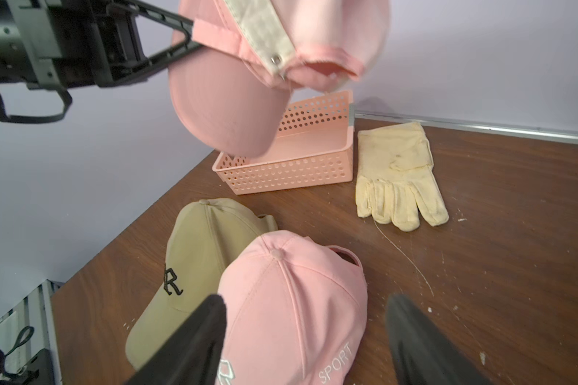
The gripper needs to line up with the pink basket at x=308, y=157; what side-to-side move does that take? Use a full sentence. Lining my fingers up with the pink basket takes a sideways move of 2.3 centimetres right.
Could you tell me the side and height adjustment to line the gripper up with the pink cap at x=289, y=11? Use a full sentence. To point right at the pink cap at x=289, y=11, I need to shift 0.6 centimetres left and 10.3 centimetres up.
Along the approach vector, what's the offset from the TCP to the cream glove? Use a full sentence. Along the tool axis, the cream glove sits beyond the tool tip by 30.8 centimetres.
Compared with the jaws, is the cream glove on the left or the right? Use a full sentence. With respect to the fingers, the cream glove is located on the right.
